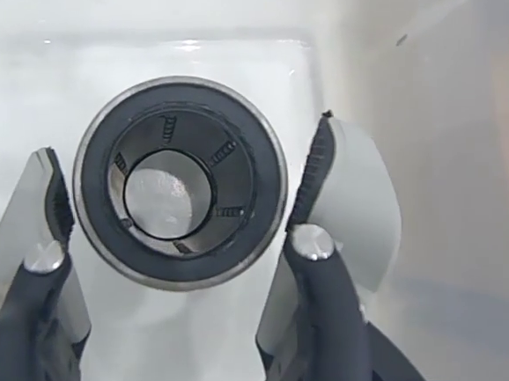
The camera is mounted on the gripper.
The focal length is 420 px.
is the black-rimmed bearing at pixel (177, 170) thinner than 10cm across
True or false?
True
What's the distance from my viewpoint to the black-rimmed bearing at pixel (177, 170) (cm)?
16.6cm
